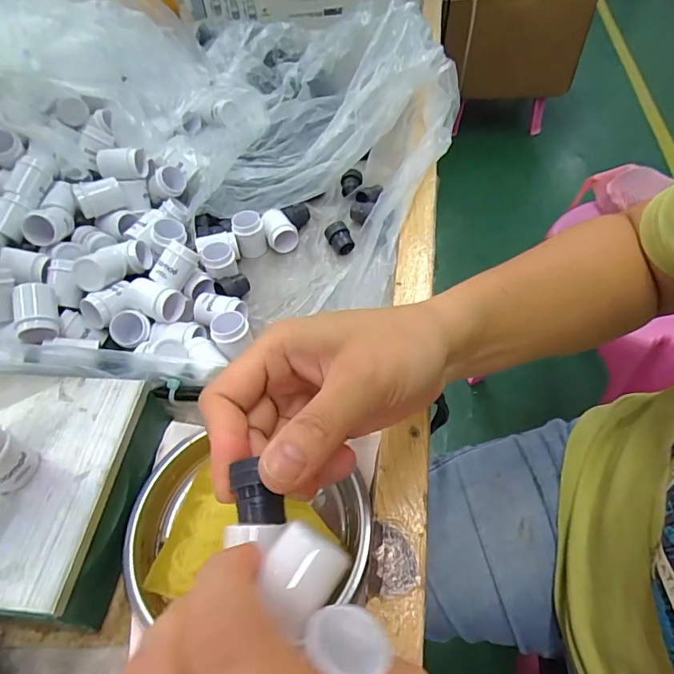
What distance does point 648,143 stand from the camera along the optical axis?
1540 mm

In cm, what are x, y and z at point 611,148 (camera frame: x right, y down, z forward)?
(92.8, -63.6, 153.4)

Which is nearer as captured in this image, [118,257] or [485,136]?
[118,257]

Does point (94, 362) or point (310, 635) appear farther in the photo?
point (94, 362)

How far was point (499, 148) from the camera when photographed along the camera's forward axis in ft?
4.731

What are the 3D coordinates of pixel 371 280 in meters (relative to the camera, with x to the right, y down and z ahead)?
(0.027, -0.044, 0.351)

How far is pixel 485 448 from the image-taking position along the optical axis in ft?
1.347

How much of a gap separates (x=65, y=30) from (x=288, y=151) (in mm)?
207

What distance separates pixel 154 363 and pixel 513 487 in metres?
0.284

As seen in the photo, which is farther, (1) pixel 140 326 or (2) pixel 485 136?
(2) pixel 485 136

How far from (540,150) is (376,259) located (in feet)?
4.590

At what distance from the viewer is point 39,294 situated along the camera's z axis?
30.8 centimetres

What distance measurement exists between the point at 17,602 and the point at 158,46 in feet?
1.515

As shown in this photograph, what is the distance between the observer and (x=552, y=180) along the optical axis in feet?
4.899

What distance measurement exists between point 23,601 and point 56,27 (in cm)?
41.6

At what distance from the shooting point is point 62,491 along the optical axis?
0.236 meters

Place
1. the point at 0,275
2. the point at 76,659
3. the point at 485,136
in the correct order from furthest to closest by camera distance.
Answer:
1. the point at 485,136
2. the point at 0,275
3. the point at 76,659

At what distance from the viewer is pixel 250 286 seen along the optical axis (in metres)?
0.387

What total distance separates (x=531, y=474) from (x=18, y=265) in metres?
0.418

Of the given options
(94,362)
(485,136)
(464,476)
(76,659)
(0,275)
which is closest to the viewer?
(76,659)

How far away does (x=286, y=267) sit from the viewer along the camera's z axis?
398 mm

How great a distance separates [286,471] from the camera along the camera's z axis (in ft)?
0.511

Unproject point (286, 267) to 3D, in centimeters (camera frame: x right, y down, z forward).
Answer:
(-4.5, -6.1, 39.8)
